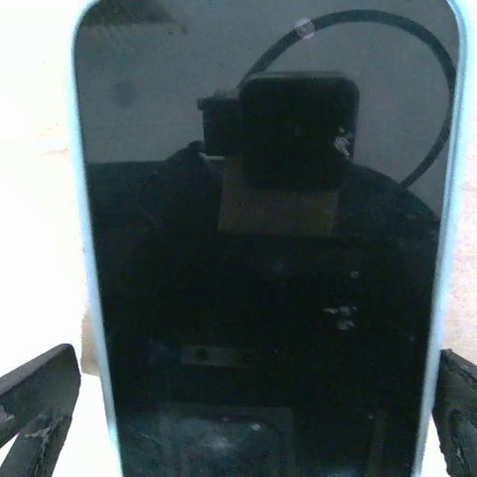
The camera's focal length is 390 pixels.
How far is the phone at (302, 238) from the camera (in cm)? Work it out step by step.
Physical size ≈ 7.3 cm
Endpoints: (84, 238), (453, 238)
Size in pixels = 453 − 84 = 369 px
Distance from the camera = focal length × physical size / size in pixels = 390 × 7.3 / 369 = 7.7 cm
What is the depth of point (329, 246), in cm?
7.6
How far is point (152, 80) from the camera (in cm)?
7.1
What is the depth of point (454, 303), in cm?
9.0
